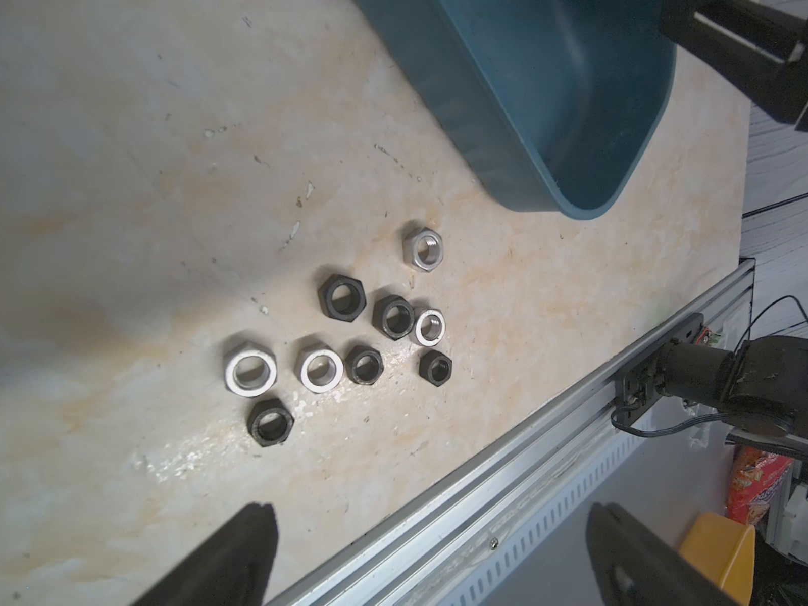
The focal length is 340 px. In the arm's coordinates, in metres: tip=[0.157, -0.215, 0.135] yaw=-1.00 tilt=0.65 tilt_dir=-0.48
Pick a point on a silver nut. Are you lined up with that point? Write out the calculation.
Silver nut: at (425, 245)
Where the gripper would land, going straight down: (309, 390)
Offset right in the picture ~ 0.082 m
Offset up in the picture ~ 0.074 m
Picture right, in the arm's axes = (cos(yaw), sin(yaw)) = (cos(-1.00), sin(-1.00)) = (0.540, -0.841)
Picture up, in the arm's axes = (-sin(yaw), cos(yaw)) = (0.841, 0.540)
Move = offset right * picture right + offset up * picture up = 0.082 * (0.540, -0.841) + 0.074 * (0.841, 0.540) = (0.107, -0.029) m
New position = tip + move = (0.157, -0.215) + (0.107, -0.029) = (0.264, -0.244) m
Length of the move = sqrt(0.107**2 + (-0.029)**2) = 0.111 m
Lined up (within 0.02 m)? 0.111 >= 0.02, so no
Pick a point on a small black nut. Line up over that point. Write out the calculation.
Small black nut: at (270, 417)
Where the gripper would land, going straight down: (309, 390)
Offset right in the picture ~ -0.019 m
Offset up in the picture ~ -0.014 m
Picture right, in the arm's axes = (cos(yaw), sin(yaw)) = (cos(-1.00), sin(-1.00)) = (0.540, -0.841)
Picture up, in the arm's axes = (-sin(yaw), cos(yaw)) = (0.841, 0.540)
Move = offset right * picture right + offset up * picture up = -0.019 * (0.540, -0.841) + (-0.014) * (0.841, 0.540) = (-0.022, 0.008) m
New position = tip + move = (0.157, -0.215) + (-0.022, 0.008) = (0.135, -0.207) m
Length of the move = sqrt((-0.022)**2 + 0.008**2) = 0.023 m
Already lined up (within 0.02 m)? 0.023 >= 0.02, so no
